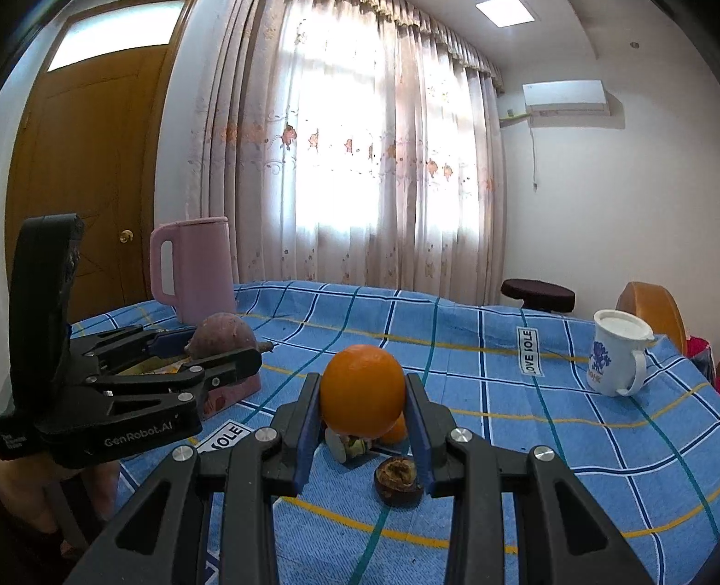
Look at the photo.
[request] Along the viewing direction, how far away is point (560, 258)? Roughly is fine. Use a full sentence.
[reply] The estimated depth of point (560, 258) from the camera is 196 centimetres.
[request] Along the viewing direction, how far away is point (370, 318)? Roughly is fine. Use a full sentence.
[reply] The estimated depth of point (370, 318) from the camera is 49 centimetres.
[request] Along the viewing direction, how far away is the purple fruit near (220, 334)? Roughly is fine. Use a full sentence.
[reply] The estimated depth of the purple fruit near (220, 334) from the camera is 16 centimetres.
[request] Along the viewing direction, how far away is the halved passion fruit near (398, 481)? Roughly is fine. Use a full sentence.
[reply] The estimated depth of the halved passion fruit near (398, 481) from the camera is 16 centimetres.
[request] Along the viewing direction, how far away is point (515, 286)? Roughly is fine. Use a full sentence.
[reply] The estimated depth of point (515, 286) from the camera is 186 centimetres.
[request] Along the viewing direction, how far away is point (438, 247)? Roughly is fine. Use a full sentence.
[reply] The estimated depth of point (438, 247) from the camera is 184 centimetres.
